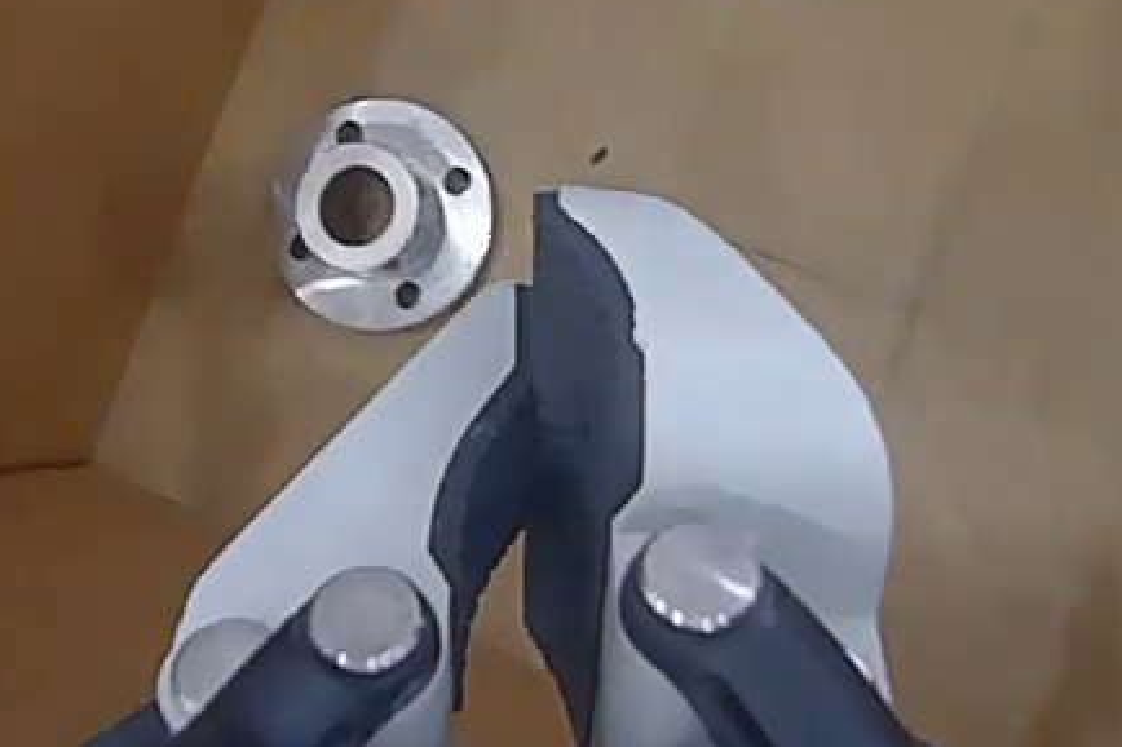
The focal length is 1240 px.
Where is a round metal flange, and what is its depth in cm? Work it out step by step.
Position in the image: (381, 220)
Edge pixels: (386, 99), (386, 329)
Apparent span = 329 - 99 = 230 px
Physical span: about 5.5 cm
Depth = focal length * physical span / apparent span = 1240 * 5.5 / 230 = 29.7 cm
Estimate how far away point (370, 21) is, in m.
0.30
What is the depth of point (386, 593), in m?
0.09
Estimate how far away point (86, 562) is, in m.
0.25
